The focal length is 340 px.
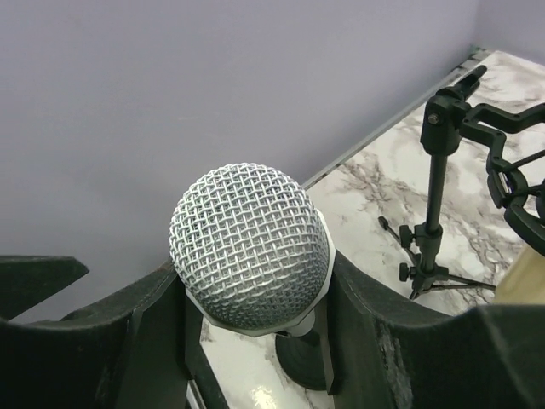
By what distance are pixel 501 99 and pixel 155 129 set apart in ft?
1.767

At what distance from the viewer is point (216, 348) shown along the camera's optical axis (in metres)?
0.461

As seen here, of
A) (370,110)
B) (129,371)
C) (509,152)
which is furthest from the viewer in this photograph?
(370,110)

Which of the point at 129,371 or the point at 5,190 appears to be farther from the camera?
the point at 5,190

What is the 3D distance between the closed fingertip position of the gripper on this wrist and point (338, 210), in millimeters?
386

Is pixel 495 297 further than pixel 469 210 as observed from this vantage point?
No

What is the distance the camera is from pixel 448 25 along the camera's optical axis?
575mm

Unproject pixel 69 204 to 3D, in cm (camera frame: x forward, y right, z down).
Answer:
(40.6, -25.2, -0.3)

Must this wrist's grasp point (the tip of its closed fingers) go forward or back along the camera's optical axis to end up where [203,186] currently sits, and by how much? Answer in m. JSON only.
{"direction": "back", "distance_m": 0.064}

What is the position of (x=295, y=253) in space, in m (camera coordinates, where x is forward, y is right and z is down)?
(0.077, 0.005, 0.011)

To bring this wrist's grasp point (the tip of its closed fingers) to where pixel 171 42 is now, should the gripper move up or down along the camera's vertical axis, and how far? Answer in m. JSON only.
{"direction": "up", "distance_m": 0.196}

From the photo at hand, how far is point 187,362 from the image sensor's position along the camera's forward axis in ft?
0.339

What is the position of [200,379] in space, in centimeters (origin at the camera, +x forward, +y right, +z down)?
(44.7, -10.0, 23.3)

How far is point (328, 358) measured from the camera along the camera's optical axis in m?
0.100

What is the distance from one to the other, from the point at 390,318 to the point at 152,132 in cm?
39.9

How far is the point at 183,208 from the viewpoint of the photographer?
84mm

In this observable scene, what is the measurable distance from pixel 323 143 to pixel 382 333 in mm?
552

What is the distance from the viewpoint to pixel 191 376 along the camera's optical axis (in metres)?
0.109

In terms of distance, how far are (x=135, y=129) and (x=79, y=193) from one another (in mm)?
106

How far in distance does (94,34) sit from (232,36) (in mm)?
146

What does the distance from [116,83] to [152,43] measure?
0.056 m

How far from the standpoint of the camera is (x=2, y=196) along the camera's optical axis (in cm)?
36.0

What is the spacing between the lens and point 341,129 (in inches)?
23.02

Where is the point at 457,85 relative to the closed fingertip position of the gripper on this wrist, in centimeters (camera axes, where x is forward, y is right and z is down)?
(3.5, 10.8, -8.7)

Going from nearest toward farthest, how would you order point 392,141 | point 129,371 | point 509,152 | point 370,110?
point 129,371 < point 509,152 < point 392,141 < point 370,110

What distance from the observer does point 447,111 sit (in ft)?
0.582

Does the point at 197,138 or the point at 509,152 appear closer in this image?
the point at 197,138
